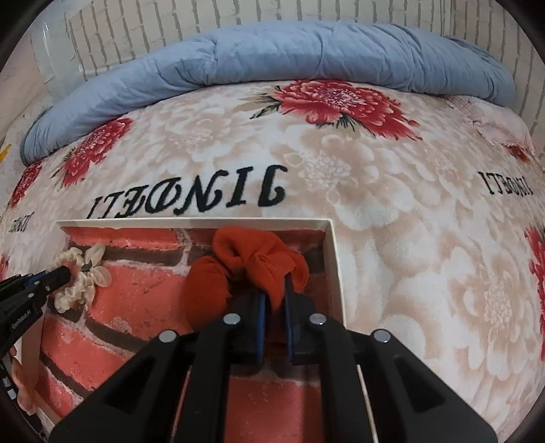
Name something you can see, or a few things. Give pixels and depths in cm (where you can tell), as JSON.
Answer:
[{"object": "rust-red scrunchie", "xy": [245, 262], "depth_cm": 11.5}, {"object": "white brick-pattern wall", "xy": [170, 24]}, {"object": "tray wall", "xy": [336, 272], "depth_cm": 12.5}]

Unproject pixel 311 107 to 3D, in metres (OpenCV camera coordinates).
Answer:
(0.064, -0.193, 0.308)

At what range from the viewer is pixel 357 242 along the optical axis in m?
0.167

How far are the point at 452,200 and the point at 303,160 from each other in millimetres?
189

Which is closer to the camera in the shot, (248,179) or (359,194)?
(359,194)

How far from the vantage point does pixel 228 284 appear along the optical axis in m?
0.113

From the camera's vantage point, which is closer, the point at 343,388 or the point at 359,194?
the point at 343,388

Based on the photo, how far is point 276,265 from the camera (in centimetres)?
10.9

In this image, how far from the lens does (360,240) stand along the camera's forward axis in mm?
167

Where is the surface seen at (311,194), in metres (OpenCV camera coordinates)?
(0.037, -0.029, 0.200)

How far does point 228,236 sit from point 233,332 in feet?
0.227

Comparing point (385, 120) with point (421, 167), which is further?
point (385, 120)

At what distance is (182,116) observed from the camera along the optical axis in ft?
1.095

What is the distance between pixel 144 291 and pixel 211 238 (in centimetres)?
7.8

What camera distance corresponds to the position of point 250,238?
12.6cm

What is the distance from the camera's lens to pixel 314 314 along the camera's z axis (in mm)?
76

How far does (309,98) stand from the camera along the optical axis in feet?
1.095

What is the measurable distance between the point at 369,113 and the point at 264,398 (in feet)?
1.285
